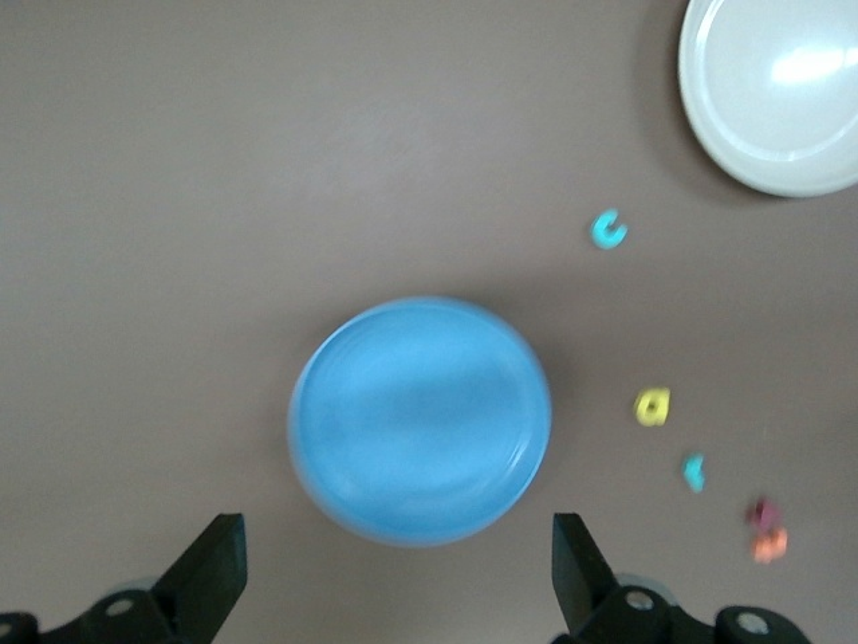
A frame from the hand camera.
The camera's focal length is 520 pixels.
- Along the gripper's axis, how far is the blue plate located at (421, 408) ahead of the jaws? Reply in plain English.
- The axial distance from the jaws to the blue plate located at (421, 408) is 9.9 in.
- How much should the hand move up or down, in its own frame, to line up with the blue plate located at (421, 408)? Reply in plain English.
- The gripper's vertical error to the blue plate located at (421, 408), expressed in its own frame, is 1.0 in down.
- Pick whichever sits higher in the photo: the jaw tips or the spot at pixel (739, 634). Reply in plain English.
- The jaw tips are higher in the photo.
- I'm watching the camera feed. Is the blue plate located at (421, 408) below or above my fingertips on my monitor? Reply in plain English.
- The blue plate located at (421, 408) appears above the fingertips in the 2D image.
